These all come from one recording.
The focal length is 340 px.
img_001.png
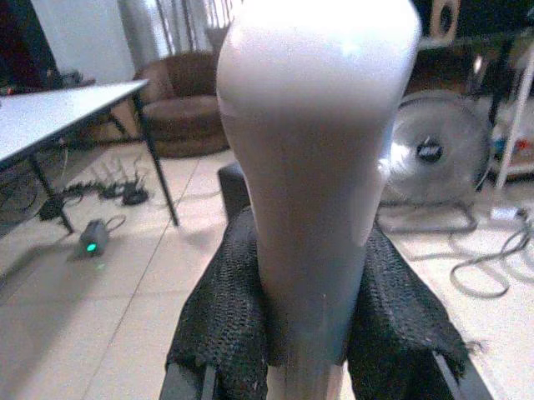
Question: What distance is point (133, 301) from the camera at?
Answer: 1.131 m.

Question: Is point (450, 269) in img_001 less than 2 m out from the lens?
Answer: Yes.

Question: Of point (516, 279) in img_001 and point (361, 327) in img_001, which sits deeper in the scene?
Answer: Point (516, 279) in img_001.

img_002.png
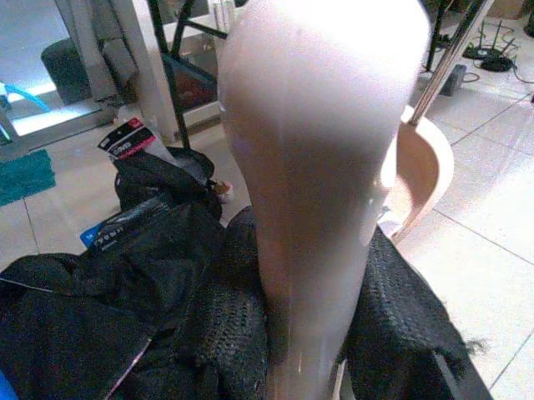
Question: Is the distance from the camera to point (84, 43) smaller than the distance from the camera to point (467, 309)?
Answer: No.

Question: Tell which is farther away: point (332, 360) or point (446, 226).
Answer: Point (446, 226).

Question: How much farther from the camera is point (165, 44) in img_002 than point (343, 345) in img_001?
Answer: 0.962 m.

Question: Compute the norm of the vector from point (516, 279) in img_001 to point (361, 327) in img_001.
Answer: 1.213 m.

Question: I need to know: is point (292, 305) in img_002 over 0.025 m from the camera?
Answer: Yes.

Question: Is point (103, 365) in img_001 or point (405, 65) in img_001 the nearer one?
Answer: Point (405, 65) in img_001.

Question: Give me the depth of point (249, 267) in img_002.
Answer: 0.065 m.

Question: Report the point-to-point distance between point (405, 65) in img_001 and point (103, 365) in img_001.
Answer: 1.119 m.

